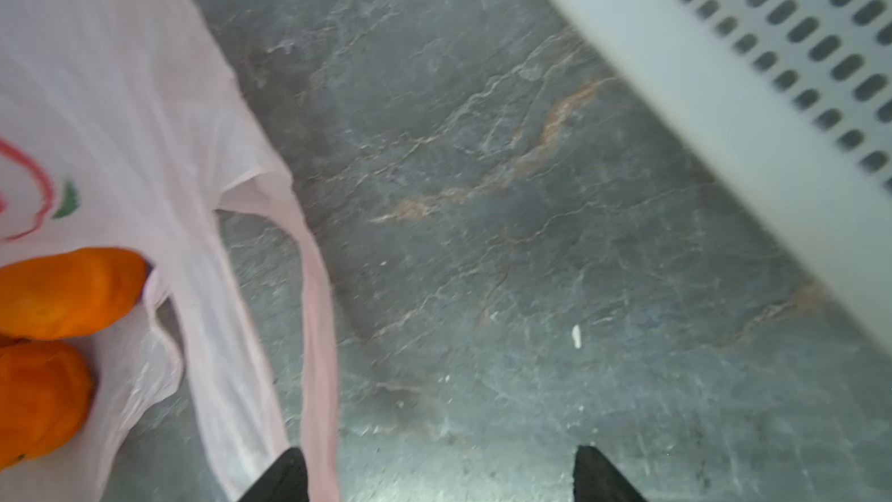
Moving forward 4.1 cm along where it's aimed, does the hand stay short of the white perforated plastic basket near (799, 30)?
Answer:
Yes
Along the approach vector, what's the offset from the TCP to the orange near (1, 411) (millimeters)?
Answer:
Close to 93 mm.
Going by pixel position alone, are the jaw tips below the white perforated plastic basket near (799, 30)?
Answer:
Yes.
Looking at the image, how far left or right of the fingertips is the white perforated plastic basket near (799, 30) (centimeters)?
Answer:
That's 13.2 cm to the right.
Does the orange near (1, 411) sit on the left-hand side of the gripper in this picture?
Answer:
Yes
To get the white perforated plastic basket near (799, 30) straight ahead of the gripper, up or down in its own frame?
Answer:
Move up.
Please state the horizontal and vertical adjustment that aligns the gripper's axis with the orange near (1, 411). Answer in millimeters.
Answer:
Shift 258 mm to the left and 90 mm down.
